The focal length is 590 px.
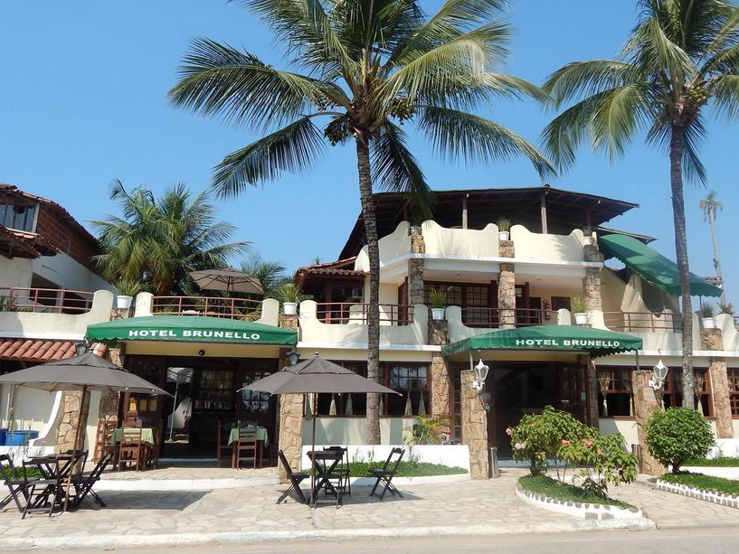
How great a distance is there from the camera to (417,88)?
11.9m

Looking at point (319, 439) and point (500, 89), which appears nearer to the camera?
point (500, 89)

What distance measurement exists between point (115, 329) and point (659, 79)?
1532 centimetres

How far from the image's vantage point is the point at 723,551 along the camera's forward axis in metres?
7.41

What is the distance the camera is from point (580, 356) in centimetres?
1784

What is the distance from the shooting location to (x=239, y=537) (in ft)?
27.0

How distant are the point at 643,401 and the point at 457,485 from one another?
228 inches

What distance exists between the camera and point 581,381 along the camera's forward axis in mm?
17679

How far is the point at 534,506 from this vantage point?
10285 millimetres

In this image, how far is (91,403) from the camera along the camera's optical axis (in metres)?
16.3

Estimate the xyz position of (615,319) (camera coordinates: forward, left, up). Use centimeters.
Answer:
(2065, -865, -149)

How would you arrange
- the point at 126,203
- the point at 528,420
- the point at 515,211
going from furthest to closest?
the point at 126,203, the point at 515,211, the point at 528,420

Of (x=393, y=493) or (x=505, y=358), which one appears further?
(x=505, y=358)

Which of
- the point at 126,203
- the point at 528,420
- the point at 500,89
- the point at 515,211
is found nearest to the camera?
the point at 528,420

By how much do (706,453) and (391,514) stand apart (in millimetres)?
7235

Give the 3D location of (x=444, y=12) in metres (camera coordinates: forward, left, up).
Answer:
(13.75, -1.78, 6.26)

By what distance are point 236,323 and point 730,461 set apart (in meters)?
12.7

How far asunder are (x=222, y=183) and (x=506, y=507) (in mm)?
10095

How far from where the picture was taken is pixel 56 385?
1168cm

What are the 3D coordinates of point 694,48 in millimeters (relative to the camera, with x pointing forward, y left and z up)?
(15360, -8653, 6096)

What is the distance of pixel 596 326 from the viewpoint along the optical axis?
18183 millimetres

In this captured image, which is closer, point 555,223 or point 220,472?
point 220,472

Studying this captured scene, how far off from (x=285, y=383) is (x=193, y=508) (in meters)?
2.59
